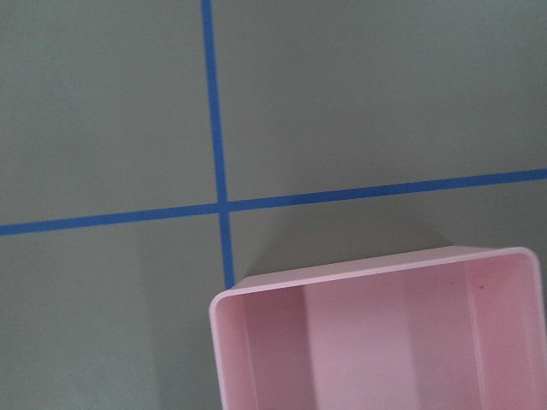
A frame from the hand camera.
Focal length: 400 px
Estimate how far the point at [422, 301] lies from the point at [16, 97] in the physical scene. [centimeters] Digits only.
45.5
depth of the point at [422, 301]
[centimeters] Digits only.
39.1
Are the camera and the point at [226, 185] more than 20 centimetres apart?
Yes
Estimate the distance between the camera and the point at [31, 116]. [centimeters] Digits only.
40.1
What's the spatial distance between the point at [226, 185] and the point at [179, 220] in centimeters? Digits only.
5.9
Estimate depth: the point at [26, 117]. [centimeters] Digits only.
40.1
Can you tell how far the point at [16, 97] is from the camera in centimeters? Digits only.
40.1
